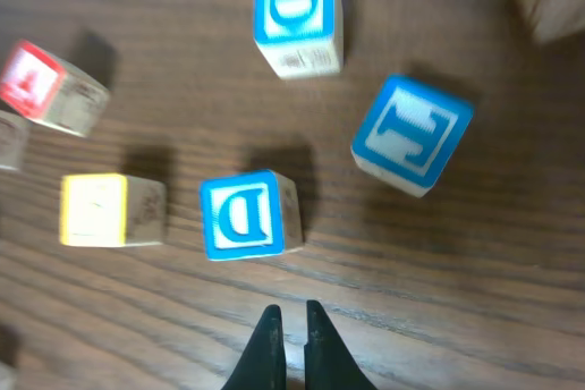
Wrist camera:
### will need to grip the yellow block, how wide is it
31 millimeters.

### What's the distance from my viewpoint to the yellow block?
151 millimeters.

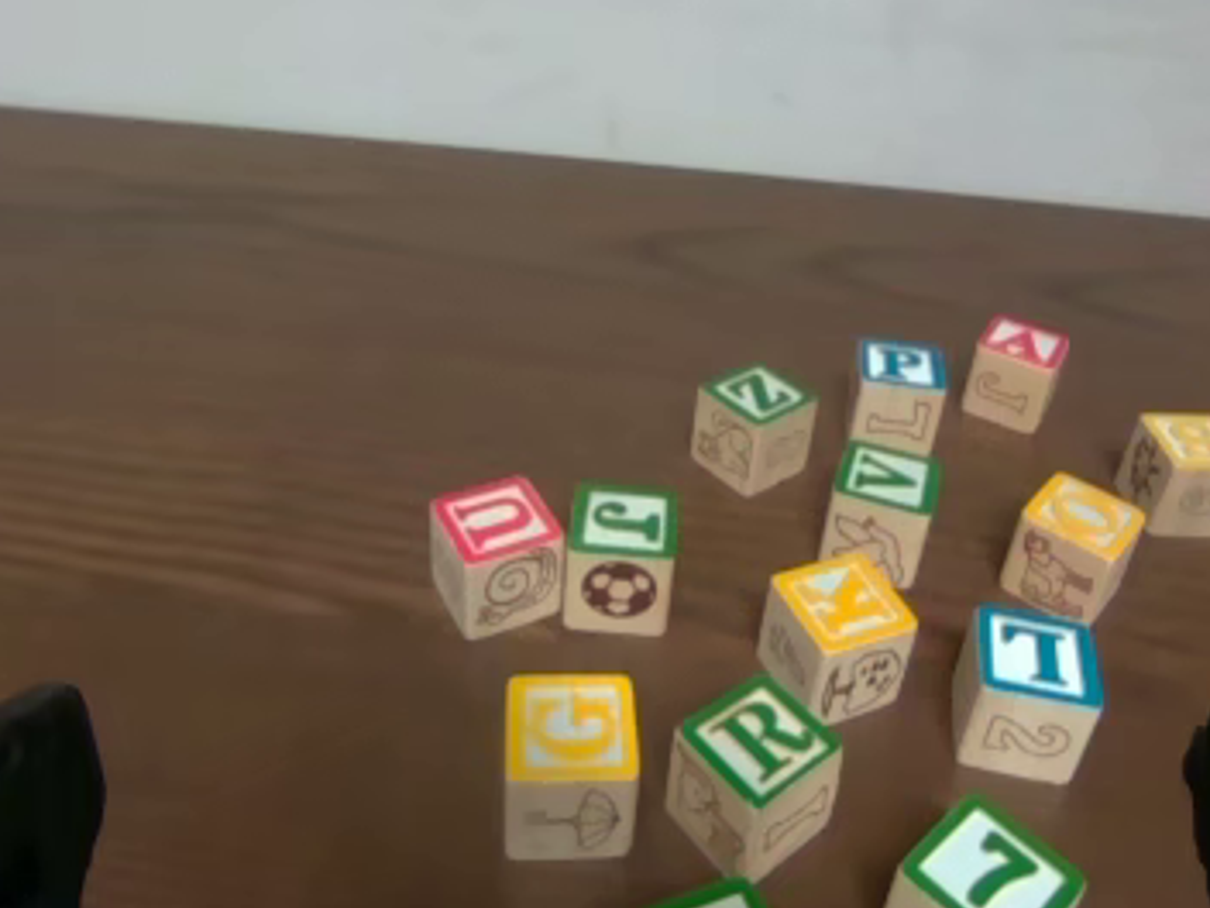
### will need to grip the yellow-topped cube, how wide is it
29 millimeters.

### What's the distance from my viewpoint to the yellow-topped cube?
258 millimeters.

